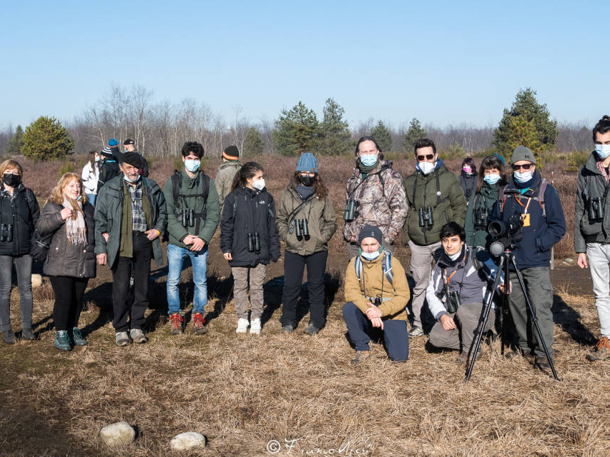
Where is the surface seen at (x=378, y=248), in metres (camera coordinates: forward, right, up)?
(5.16, 0.67, -0.18)

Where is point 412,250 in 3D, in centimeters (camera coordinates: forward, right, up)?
(590, 112, -23)

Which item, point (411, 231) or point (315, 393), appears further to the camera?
point (411, 231)

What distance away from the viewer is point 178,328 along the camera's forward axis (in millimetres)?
6195

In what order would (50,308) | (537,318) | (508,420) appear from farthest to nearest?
1. (50,308)
2. (537,318)
3. (508,420)

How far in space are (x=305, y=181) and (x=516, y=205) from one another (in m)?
2.14

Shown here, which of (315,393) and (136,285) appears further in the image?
(136,285)

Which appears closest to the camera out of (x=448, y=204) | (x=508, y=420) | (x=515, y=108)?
(x=508, y=420)

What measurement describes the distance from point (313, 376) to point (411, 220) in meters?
1.96

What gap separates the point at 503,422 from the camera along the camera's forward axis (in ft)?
12.6

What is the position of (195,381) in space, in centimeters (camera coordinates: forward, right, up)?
(482, -92, -129)

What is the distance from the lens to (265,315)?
23.0ft

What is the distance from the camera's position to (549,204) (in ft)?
15.6

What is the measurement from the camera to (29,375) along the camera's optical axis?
16.3 feet

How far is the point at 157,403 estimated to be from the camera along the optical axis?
174 inches

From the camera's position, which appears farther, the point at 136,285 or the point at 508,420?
the point at 136,285

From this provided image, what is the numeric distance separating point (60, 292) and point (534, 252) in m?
4.33

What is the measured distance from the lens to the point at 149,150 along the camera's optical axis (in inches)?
2723

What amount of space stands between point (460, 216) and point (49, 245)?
13.1 ft

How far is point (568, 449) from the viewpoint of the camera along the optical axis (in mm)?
3431

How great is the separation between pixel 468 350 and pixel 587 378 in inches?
38.4

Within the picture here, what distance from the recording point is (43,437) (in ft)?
12.7

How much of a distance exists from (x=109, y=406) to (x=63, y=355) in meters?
1.43
